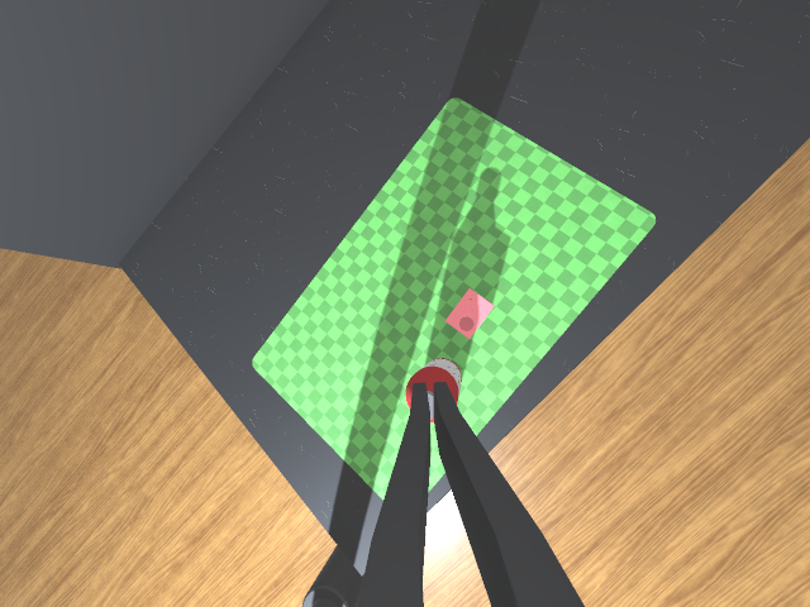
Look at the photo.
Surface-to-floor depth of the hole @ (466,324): 1.2 cm
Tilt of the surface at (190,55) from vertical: 0 deg
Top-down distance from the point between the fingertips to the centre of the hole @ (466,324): 4.0 cm
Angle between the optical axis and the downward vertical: 13 deg
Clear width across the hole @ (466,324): 2.1 cm
